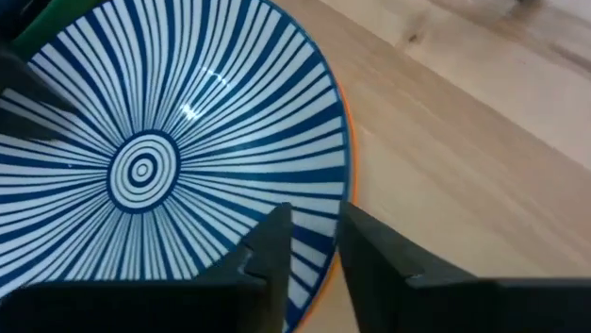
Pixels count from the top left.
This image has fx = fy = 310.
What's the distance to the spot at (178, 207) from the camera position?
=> Roughly 142 mm from the viewpoint.
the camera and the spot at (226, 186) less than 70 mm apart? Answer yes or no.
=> No.
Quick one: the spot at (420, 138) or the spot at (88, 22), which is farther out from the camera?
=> The spot at (88, 22) is deeper.
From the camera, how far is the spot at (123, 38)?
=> It's 170 mm away.
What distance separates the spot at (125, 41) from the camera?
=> Looks like 170 mm.
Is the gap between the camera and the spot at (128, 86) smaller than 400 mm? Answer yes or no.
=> Yes.
